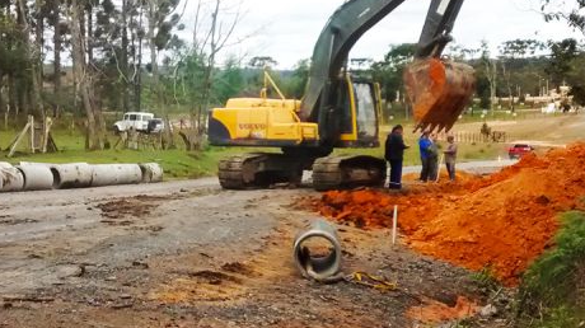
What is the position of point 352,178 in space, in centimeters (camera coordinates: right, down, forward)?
(125, 30, 1757)

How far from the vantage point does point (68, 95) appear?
61391mm

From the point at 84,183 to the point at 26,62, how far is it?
2653 centimetres

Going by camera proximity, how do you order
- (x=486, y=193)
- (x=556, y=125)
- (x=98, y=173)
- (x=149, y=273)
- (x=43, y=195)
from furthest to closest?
(x=556, y=125) > (x=98, y=173) > (x=43, y=195) > (x=486, y=193) > (x=149, y=273)

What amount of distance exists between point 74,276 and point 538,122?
68.4 metres

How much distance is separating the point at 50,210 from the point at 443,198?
7.24 metres

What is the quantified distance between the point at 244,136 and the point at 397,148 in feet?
10.9

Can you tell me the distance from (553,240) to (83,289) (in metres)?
6.13

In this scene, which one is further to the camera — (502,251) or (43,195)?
(43,195)

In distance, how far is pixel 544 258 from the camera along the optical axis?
9738mm

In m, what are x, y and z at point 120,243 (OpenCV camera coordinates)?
(-2.17, 1.00, 10.44)

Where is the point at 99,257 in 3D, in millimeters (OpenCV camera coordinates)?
(-2217, 1077, 9513)

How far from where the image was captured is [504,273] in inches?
455

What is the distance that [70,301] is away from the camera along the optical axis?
7.35m

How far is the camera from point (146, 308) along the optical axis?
746cm

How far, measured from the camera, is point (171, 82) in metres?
48.4

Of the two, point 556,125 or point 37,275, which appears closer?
point 37,275

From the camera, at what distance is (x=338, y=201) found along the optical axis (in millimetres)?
15457

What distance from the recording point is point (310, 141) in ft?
59.2

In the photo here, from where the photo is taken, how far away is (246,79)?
53.0 m

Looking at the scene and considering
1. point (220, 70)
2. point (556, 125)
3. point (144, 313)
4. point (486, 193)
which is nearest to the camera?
point (144, 313)

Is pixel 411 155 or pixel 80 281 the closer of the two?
pixel 80 281

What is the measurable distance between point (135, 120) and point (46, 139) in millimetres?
25418
